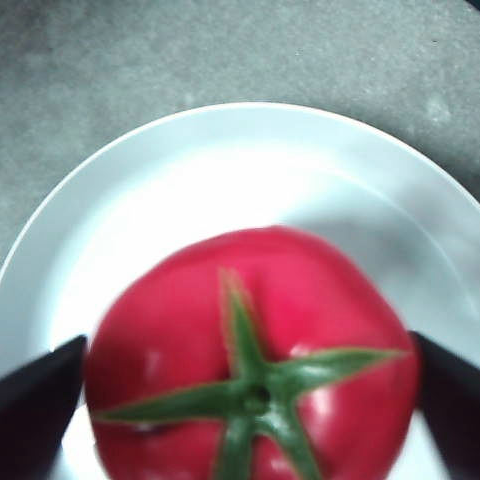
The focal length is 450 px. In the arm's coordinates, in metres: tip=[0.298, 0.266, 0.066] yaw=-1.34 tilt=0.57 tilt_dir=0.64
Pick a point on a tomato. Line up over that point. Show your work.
Tomato: at (249, 330)
Where the gripper would land: (250, 346)
Error right in the picture ~ 0.008 m
Error up in the picture ~ 0.006 m
Picture right, in the arm's axes = (cos(yaw), sin(yaw)) = (cos(-1.34), sin(-1.34)) = (0.229, -0.973)
Picture up, in the arm's axes = (-sin(yaw), cos(yaw)) = (0.973, 0.229)
Move = error right * picture right + error up * picture up = 0.008 * (0.229, -0.973) + 0.006 * (0.973, 0.229) = (0.008, -0.006) m
Target = tip + move = (0.298, 0.266) + (0.008, -0.006) = (0.306, 0.260) m
Distance to move = sqrt(0.008**2 + (-0.006)**2) = 0.010 m
Lined up to begin with (within 0.02 m)? 0.010 < 0.02, so yes
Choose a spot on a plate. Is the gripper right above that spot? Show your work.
Plate: at (220, 159)
Where the gripper would land: (250, 346)
Error right in the picture ~ -0.018 m
Error up in the picture ~ 0.063 m
Picture right, in the arm's axes = (cos(yaw), sin(yaw)) = (cos(-1.34), sin(-1.34)) = (0.229, -0.973)
Picture up, in the arm's axes = (-sin(yaw), cos(yaw)) = (0.973, 0.229)
Move = error right * picture right + error up * picture up = -0.018 * (0.229, -0.973) + 0.063 * (0.973, 0.229) = (0.057, 0.032) m
Target = tip + move = (0.298, 0.266) + (0.057, 0.032) = (0.355, 0.298) m
Distance to move = sqrt(0.057**2 + 0.032**2) = 0.065 m
Lined up (within 0.02 m)? 0.065 >= 0.02, so no
